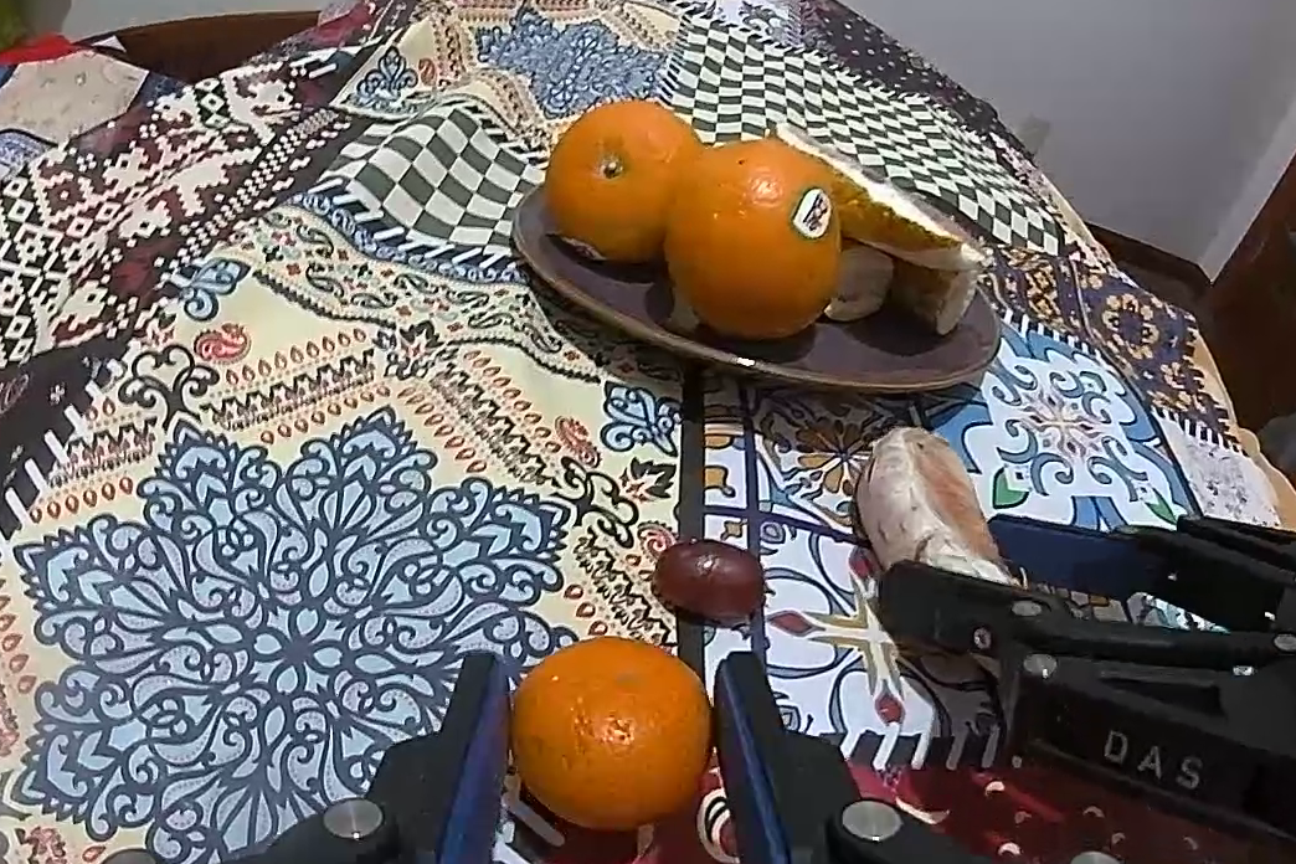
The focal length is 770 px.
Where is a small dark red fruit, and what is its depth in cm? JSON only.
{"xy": [705, 577], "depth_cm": 18.2}
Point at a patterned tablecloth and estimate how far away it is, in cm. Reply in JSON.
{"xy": [241, 477], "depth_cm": 17.6}
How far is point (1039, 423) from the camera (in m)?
0.26
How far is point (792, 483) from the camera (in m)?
0.22
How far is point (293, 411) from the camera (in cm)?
19.6
